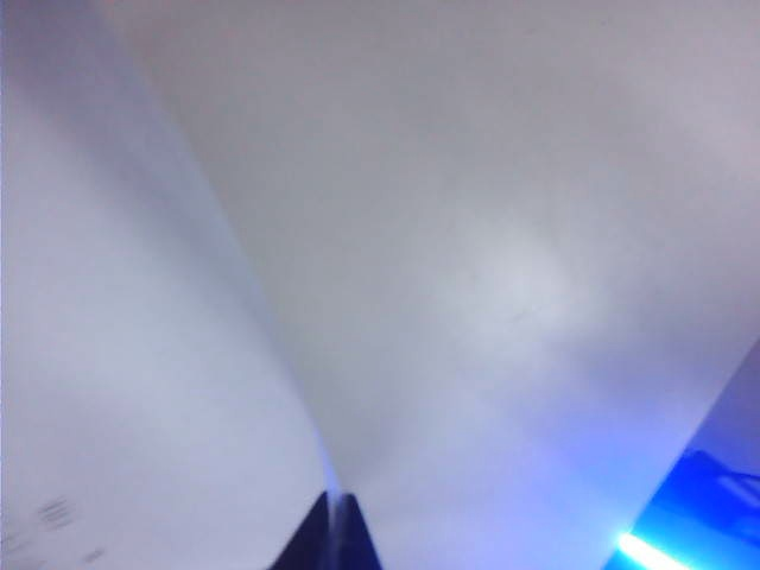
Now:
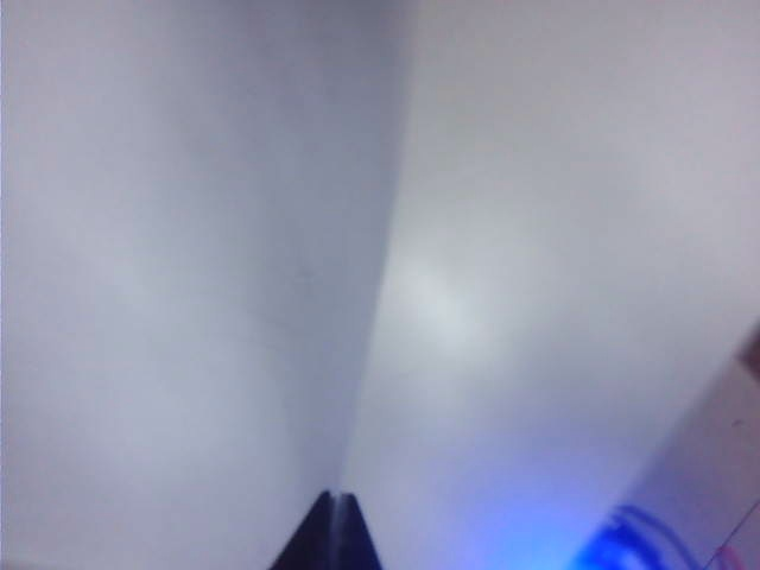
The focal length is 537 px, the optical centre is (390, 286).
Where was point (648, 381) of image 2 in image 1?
[739, 293]
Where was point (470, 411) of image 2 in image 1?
[585, 333]
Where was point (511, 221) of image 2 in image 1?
[596, 180]
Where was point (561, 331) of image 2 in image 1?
[653, 262]
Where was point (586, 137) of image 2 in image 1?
[649, 103]
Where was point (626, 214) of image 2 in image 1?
[695, 158]
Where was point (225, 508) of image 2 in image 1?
[408, 421]
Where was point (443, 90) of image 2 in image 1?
[525, 90]
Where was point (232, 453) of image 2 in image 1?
[407, 380]
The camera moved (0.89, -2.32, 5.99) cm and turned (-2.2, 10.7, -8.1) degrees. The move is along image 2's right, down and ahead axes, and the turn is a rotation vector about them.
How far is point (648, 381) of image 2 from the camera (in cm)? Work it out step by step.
In image 1: (739, 293)
Lens distortion: small
With the camera's turn undone = (739, 293) rotated by (2.2, -10.7, 8.1) degrees = (608, 311)
Parallax in y = 311 - 381 = -70 px
Pixels from centre = 311 - 286 = 25 px
Depth = (focal length * move down - pixels from centre * move ahead) / parallax = (537 * (-2.32) - 25 * 5.99) / (-70) = (-1245.84 - 149.75) / (-70) = -1395.59 / (-70) = 19.9 cm
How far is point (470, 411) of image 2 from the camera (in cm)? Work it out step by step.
In image 1: (585, 333)
Lens distortion: small
With the camera's turn undone = (585, 333) rotated by (2.2, -10.7, 8.1) degrees = (471, 329)
Parallax in y = 329 - 411 = -82 px
Pixels from centre = 329 - 286 = 43 px
Depth = (focal length * move down - pixels from centre * move ahead) / parallax = (537 * (-2.32) - 43 * 5.99) / (-82) = (-1245.84 - 257.57) / (-82) = -1503.41 / (-82) = 18.3 cm
